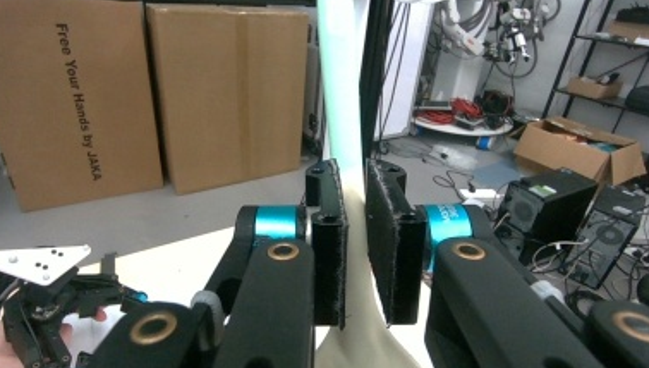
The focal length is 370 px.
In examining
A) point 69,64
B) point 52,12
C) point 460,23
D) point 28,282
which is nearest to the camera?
point 28,282

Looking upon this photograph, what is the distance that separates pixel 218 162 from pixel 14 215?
37.84 inches

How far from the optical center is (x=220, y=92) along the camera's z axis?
178.7 centimetres

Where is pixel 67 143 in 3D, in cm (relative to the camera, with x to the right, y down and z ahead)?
(-115.9, -18.2, 163.8)

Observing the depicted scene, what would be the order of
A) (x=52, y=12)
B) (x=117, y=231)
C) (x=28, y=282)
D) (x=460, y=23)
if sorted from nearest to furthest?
(x=28, y=282), (x=52, y=12), (x=117, y=231), (x=460, y=23)

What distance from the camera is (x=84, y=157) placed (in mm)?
1702

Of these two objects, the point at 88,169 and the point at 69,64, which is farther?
the point at 88,169

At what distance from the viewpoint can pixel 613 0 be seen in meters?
2.544

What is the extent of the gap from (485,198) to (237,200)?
134.1cm

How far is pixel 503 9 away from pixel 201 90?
227.7cm

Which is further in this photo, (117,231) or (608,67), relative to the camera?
(608,67)

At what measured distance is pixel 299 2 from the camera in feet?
3.779

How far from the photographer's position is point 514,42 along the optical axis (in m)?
2.574

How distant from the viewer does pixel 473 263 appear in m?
0.065

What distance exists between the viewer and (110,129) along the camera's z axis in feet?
5.593

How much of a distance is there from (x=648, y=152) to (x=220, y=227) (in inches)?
109.69

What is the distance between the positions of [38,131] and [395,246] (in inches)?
76.49

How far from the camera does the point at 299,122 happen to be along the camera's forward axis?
2.136 meters

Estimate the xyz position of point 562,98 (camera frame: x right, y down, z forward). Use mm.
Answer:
(1797, -644, 2847)

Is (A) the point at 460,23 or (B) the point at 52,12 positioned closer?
(B) the point at 52,12

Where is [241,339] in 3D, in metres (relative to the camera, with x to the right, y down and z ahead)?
(-0.011, 0.020, 0.049)

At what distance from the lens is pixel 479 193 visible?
7.021ft

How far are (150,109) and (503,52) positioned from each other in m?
2.365
